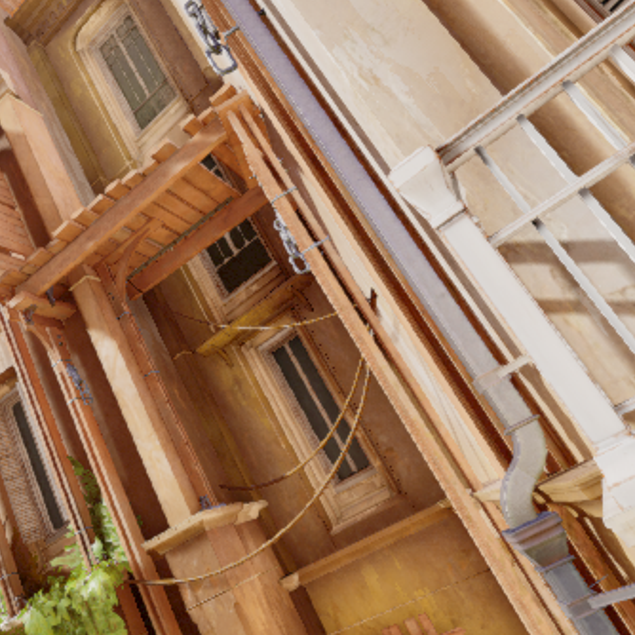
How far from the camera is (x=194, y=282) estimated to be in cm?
1026

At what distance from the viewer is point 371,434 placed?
8.75 meters

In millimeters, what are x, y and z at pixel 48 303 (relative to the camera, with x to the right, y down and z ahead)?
(-3914, -212, 8325)

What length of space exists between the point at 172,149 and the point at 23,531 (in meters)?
6.20

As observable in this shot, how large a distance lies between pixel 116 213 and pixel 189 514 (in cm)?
405

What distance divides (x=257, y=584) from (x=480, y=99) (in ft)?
21.3

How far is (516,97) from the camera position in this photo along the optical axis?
1.88 metres

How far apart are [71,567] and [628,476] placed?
8397 mm

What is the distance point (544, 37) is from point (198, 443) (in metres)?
7.26

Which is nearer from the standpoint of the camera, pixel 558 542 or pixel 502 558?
pixel 558 542

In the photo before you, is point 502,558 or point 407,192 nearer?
point 407,192

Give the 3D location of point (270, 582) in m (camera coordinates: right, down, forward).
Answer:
(-0.66, 3.65, 8.24)

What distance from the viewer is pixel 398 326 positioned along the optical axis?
694cm

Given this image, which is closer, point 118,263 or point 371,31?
point 371,31

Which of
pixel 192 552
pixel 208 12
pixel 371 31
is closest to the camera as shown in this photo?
pixel 371 31

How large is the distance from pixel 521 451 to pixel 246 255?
25.6 ft

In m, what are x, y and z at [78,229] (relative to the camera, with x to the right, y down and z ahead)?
(-3.27, -1.21, 7.94)

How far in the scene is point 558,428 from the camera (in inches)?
132

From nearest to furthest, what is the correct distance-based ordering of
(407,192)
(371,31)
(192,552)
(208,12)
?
1. (407,192)
2. (371,31)
3. (208,12)
4. (192,552)

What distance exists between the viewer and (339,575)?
27.7 ft

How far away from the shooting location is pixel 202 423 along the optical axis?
953 cm

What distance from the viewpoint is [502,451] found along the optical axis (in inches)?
135

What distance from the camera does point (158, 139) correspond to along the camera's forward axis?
435 inches
